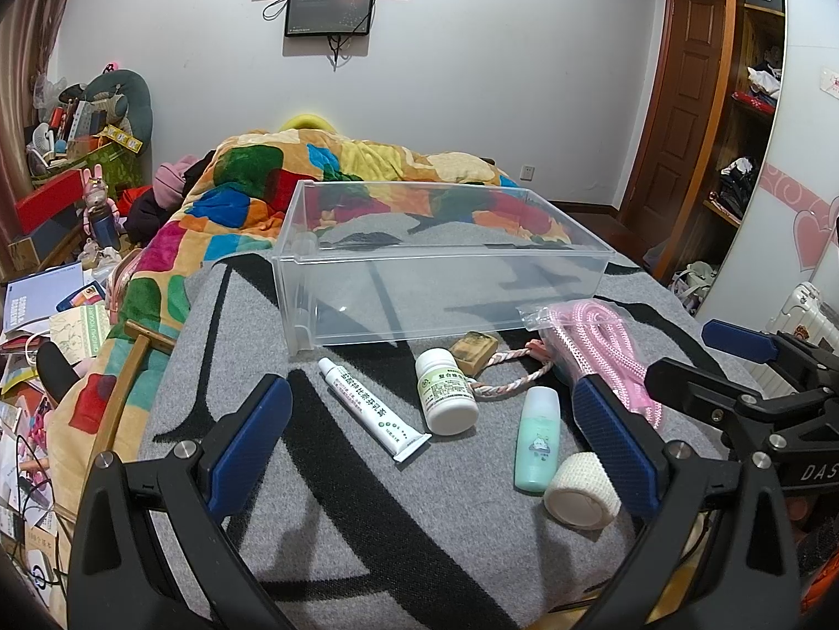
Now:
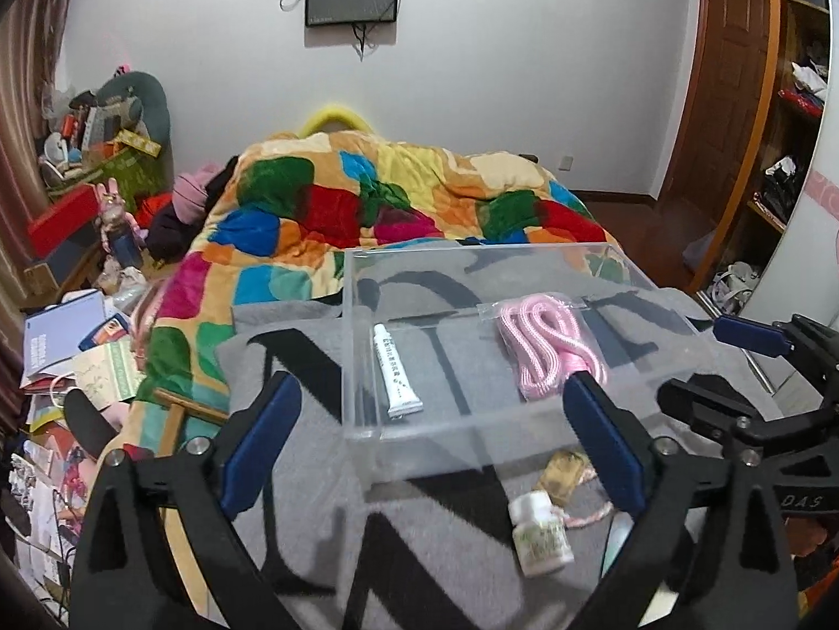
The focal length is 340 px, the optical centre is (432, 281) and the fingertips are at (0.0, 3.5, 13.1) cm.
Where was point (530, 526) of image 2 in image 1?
[431, 372]
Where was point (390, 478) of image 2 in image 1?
[314, 346]
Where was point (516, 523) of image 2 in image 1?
[420, 375]
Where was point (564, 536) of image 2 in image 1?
[465, 384]
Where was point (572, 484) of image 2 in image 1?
[479, 354]
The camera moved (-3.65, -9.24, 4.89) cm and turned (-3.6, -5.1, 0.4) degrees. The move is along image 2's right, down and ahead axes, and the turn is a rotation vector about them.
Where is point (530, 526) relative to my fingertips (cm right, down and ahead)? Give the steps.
In image 1: (431, 372)
Lens distortion: too large to triangulate
Estimated depth ≈ 14.3 cm
Right of the camera ≈ 5.3 cm
Down from the camera ≈ 13.3 cm
Offset = (right, down, depth) - fingertips = (5.3, 13.3, 14.3) - (0.0, 3.5, 13.1) = (5.3, 9.8, 1.2) cm
Would the fingertips close on that exact spot? no
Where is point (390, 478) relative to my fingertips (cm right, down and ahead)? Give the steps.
In image 1: (314, 346)
Lens distortion: too large to triangulate
Estimated depth ≈ 18.2 cm
Right of the camera ≈ -2.6 cm
Down from the camera ≈ 12.1 cm
Offset = (right, down, depth) - fingertips = (-2.6, 12.1, 18.2) - (0.0, 3.5, 13.1) = (-2.6, 8.6, 5.1) cm
Would the fingertips close on that exact spot? no
